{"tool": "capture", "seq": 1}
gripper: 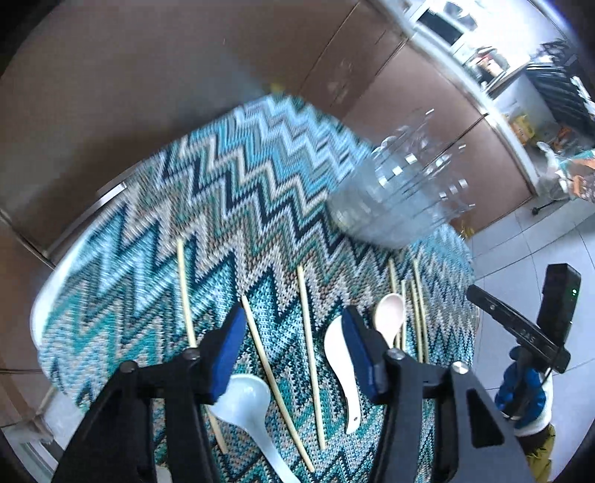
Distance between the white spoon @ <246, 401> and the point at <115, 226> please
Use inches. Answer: 7.7
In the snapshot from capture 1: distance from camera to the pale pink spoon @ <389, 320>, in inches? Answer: 9.6
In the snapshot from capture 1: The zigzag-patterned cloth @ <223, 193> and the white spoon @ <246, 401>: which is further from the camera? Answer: zigzag-patterned cloth
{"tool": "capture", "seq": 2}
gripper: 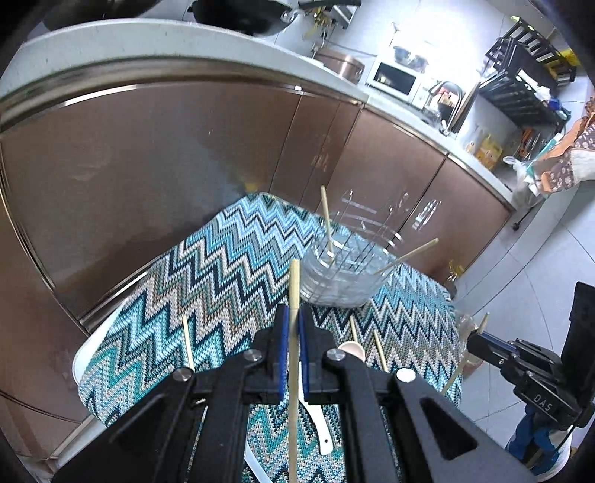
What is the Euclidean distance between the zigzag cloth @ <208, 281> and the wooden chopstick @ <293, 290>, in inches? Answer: 9.7
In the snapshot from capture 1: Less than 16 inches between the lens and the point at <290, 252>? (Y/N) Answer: Y
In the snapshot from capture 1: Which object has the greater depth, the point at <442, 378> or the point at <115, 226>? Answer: point at <115, 226>
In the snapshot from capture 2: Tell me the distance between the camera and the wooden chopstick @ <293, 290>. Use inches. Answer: 5.0
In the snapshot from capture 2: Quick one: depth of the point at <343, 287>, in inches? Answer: 13.1
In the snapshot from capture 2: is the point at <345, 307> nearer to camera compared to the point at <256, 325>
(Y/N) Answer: N
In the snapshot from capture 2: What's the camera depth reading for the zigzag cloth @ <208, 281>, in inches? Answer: 13.1
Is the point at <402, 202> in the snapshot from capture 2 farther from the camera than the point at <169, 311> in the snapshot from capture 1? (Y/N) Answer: Y
